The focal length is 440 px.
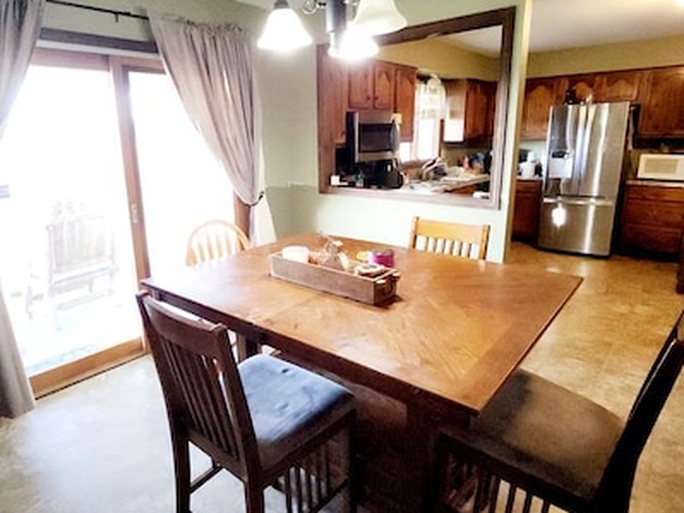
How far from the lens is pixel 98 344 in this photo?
9.12 ft

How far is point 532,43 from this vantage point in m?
5.09

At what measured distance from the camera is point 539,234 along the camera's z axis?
5.50 meters

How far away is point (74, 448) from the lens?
6.53ft

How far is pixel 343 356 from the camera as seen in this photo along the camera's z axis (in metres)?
1.22

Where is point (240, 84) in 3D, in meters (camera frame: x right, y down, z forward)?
(-0.73, -1.21, 3.02)

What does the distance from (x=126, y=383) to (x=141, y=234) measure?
3.05ft

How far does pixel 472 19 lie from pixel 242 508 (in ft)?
9.02

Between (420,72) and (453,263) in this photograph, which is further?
(420,72)

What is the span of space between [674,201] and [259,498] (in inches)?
208

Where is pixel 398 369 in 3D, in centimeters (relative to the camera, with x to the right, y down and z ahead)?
(14, 29, 116)

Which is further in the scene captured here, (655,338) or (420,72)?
(420,72)

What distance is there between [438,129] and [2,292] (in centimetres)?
494

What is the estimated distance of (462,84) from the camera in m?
5.63

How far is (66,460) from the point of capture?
1.92 meters

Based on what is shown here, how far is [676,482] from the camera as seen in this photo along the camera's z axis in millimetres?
1959

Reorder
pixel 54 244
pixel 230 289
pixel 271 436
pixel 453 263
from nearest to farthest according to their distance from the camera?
pixel 271 436, pixel 230 289, pixel 453 263, pixel 54 244

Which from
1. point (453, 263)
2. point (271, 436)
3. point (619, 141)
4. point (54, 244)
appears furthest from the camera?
point (619, 141)

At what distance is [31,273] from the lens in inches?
97.5

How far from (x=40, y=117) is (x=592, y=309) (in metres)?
4.10

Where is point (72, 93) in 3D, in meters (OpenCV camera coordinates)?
(-1.57, -0.95, 2.40)

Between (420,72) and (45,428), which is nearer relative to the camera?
(45,428)

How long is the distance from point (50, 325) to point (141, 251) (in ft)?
2.45
